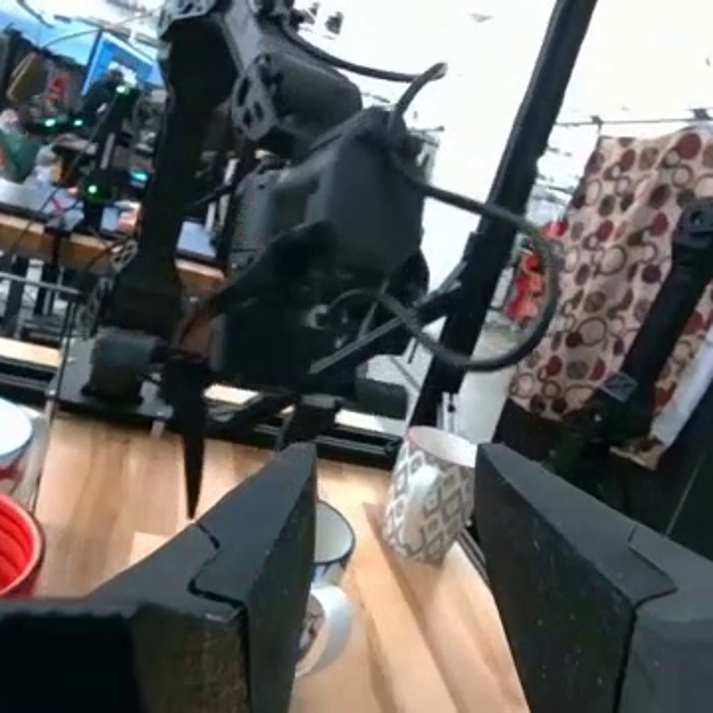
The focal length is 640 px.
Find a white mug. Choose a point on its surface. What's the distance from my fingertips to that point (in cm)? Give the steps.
Where the fingertips would meet: pixel (406, 474), depth ≈ 11.0 cm
White mug: pixel (327, 622), depth ≈ 33.9 cm
Forward = object depth - fingertip depth = 33.9 - 11.0 = 22.9 cm
Right of the fingertips ≈ -2.0 cm
Down from the fingertips ≈ 11.9 cm
Straight-line distance = √(forward² + right² + down²) = √(22.9² + (-2.0)² + 11.9²) = 25.9 cm
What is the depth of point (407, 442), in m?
0.588
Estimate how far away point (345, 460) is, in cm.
76.1
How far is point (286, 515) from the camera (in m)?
0.077
